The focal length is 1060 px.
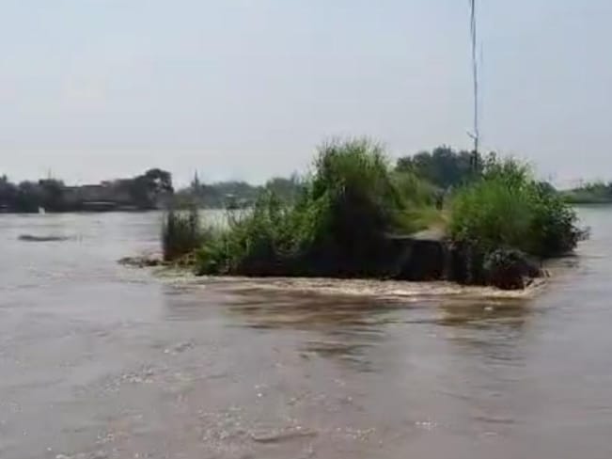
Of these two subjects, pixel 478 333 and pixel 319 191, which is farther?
pixel 319 191

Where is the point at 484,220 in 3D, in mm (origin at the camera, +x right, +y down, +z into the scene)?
(3669, -183, 21707)

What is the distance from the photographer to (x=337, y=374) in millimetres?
10401

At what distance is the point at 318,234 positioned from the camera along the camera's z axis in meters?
22.8

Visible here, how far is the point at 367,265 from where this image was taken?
22.5 m

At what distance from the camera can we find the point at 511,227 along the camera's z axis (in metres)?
22.8

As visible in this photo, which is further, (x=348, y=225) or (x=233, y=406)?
(x=348, y=225)

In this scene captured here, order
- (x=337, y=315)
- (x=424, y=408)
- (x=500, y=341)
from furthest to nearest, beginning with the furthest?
1. (x=337, y=315)
2. (x=500, y=341)
3. (x=424, y=408)

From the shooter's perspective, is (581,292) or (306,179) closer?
(581,292)

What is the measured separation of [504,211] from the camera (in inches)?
880

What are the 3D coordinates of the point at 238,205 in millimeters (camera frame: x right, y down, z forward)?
(-1615, -570, 25516)

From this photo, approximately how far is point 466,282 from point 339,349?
871cm

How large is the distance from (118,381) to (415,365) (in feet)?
9.79

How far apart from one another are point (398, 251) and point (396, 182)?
286cm

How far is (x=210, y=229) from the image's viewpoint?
2604 cm

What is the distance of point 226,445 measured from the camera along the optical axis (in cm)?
750

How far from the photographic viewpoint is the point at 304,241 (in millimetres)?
22881

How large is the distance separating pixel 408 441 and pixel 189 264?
1823 centimetres

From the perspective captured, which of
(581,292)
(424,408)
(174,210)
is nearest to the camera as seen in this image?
(424,408)

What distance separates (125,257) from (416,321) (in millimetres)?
18043

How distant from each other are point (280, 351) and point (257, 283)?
9.25m

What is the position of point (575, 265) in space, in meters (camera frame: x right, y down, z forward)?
(6.55, 0.88, 25.54)

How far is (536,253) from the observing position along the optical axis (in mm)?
27320
